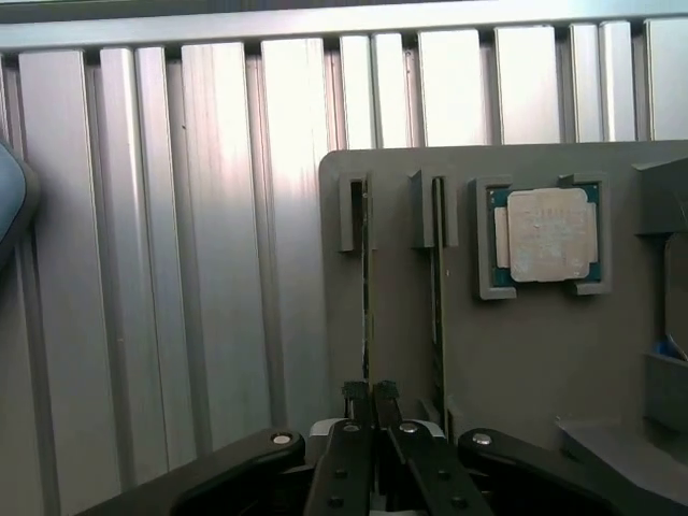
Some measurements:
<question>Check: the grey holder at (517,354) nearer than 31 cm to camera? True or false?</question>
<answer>True.</answer>
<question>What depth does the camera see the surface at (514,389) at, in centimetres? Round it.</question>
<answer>21 cm.</answer>
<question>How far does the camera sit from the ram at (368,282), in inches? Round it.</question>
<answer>8 in.</answer>
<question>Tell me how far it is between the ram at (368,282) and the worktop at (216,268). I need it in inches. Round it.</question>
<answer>3 in.</answer>
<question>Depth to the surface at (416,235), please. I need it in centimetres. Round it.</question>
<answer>20 cm.</answer>
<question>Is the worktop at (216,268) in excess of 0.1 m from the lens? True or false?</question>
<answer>True.</answer>
